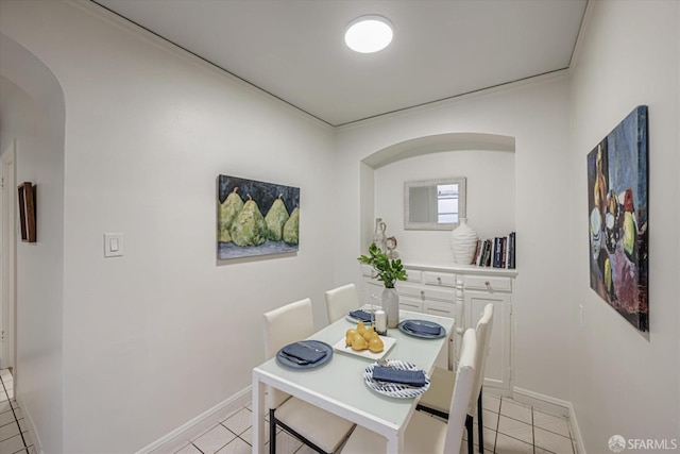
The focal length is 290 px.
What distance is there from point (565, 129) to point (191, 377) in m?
3.10

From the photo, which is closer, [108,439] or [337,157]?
[108,439]

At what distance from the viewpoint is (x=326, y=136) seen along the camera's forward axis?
309 centimetres

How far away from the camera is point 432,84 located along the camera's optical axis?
2.24m

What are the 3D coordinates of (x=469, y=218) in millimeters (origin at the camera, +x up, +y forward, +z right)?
(82, 2748, 1244)

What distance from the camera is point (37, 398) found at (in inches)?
68.3

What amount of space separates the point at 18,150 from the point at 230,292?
5.86 ft

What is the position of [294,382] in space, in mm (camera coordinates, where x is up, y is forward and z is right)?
(-649, 1192, -189)

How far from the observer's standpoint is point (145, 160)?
1.62 m

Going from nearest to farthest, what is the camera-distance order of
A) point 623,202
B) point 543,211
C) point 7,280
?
point 623,202 < point 543,211 < point 7,280

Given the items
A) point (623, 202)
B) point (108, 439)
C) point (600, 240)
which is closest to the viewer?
point (623, 202)

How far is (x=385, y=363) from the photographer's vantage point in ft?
4.31

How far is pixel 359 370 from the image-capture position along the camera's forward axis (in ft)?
4.25

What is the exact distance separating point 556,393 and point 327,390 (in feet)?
6.49

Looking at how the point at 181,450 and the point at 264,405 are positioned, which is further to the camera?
the point at 181,450

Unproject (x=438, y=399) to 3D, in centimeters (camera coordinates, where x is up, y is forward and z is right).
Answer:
(-94, 155, 54)

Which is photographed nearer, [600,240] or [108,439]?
[600,240]

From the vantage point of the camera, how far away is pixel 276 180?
2.48m

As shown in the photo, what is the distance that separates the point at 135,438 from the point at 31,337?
974 millimetres

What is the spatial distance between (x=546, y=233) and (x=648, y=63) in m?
1.50

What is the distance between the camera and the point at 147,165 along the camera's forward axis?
1.63 m

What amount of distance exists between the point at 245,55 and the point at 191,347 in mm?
1945

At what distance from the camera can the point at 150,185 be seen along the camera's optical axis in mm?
1649
